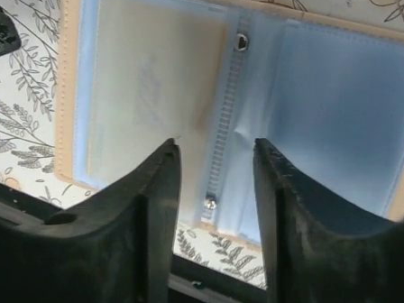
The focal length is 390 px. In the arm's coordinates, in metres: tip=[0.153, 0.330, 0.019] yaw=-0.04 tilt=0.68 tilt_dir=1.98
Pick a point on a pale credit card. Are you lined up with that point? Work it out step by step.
Pale credit card: pixel (139, 87)
Where the gripper would land if lowered straight down: (227, 137)
Offset right in the image ≈ -0.039 m
Offset up in the image ≈ 0.017 m
Image right, in the arm's axes = (cos(yaw), sin(yaw)) = (cos(-0.04), sin(-0.04)) = (0.999, -0.040)
Image up, in the arm's axes = (-sin(yaw), cos(yaw)) = (0.040, 0.999)
Move = offset right × image right + offset up × image up = -0.039 × (0.999, -0.040) + 0.017 × (0.040, 0.999) = (-0.038, 0.019) m
New position = tip + move = (0.153, 0.330) + (-0.038, 0.019) = (0.115, 0.349) m
Length of the move = √((-0.038)² + 0.019²) = 0.042 m
Lined up (within 0.02 m)? 0.042 ≥ 0.02, so no
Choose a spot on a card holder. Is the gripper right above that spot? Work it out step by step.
Card holder: pixel (356, 105)
Where the gripper would land if lowered straight down: (227, 137)
Offset right in the image ≈ 0.049 m
Offset up in the image ≈ 0.017 m
Image right, in the arm's axes = (cos(yaw), sin(yaw)) = (cos(-0.04), sin(-0.04)) = (0.999, -0.040)
Image up, in the arm's axes = (-sin(yaw), cos(yaw)) = (0.040, 0.999)
Move = offset right × image right + offset up × image up = 0.049 × (0.999, -0.040) + 0.017 × (0.040, 0.999) = (0.050, 0.015) m
New position = tip + move = (0.153, 0.330) + (0.050, 0.015) = (0.203, 0.345) m
Length of the move = √(0.050² + 0.015²) = 0.052 m
Lined up (within 0.02 m)? 0.052 ≥ 0.02, so no
